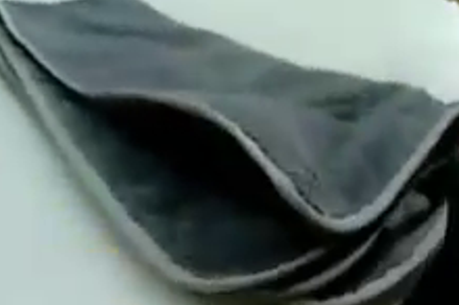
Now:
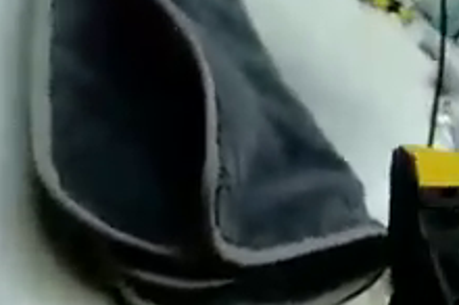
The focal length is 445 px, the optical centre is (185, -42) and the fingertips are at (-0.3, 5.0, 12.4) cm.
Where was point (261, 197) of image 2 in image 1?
[346, 163]
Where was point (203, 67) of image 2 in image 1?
[221, 121]
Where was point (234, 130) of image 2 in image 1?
[280, 140]
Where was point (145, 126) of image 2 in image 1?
[220, 189]
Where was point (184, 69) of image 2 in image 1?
[210, 132]
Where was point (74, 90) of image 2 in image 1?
[150, 205]
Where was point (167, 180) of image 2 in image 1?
[265, 210]
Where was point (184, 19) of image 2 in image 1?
[185, 96]
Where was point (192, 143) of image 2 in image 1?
[256, 176]
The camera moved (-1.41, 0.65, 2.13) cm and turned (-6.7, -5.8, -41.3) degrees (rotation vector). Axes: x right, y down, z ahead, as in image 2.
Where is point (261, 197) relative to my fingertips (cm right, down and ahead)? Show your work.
Same point in image 1: (346, 163)
Lens distortion: too large to triangulate
Estimated depth ≈ 15.4 cm
Right of the camera ≈ 3.0 cm
Down from the camera ≈ 9.3 cm
From the fingertips = (right, down, depth) - fingertips = (3.0, 9.3, 15.4) - (-0.3, 5.0, 12.4) = (3.3, 4.3, 3.0) cm
Would the fingertips close on that exact spot? no
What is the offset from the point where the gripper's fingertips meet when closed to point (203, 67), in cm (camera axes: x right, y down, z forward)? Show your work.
Same point in image 1: (221, 121)
Lens distortion: too large to triangulate
Estimated depth ≈ 15.0 cm
Right of the camera = (x - centre x) × depth / focal length = (203 - 185) × 15.0 / 445 = 0.6 cm
Down from the camera = (y - centre y) × depth / focal length = (67 - (-42)) × 15.0 / 445 = 3.7 cm
From the fingertips = (right, down, depth) - fingertips = (0.6, 3.7, 15.0) - (-0.3, 5.0, 12.4) = (0.9, -1.3, 2.6) cm
Would the fingertips close on that exact spot? no
